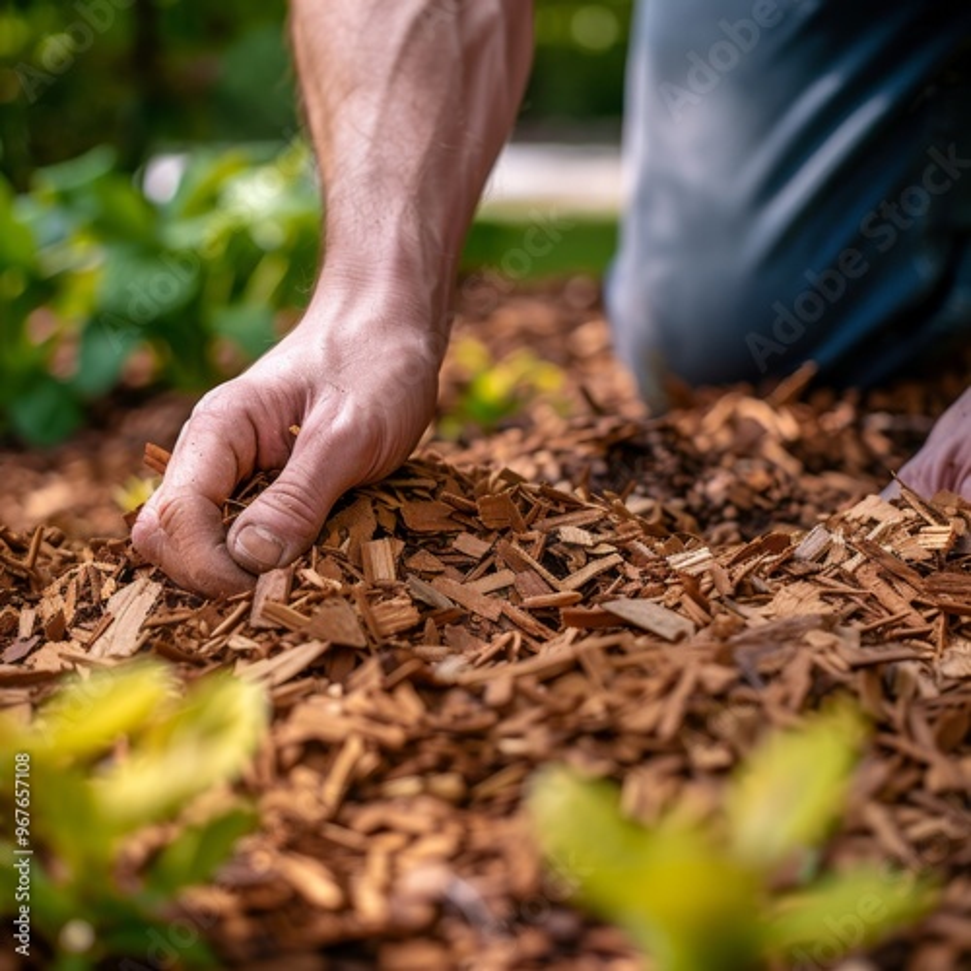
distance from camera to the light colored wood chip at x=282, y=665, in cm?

That's 64.7 centimetres.

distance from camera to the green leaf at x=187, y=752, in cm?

That's 53.9 centimetres.

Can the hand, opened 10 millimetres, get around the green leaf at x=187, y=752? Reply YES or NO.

NO

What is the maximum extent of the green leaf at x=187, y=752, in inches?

Roughly 2.3 inches at its longest.

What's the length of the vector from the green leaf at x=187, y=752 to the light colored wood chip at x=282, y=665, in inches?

Around 4.3 inches.

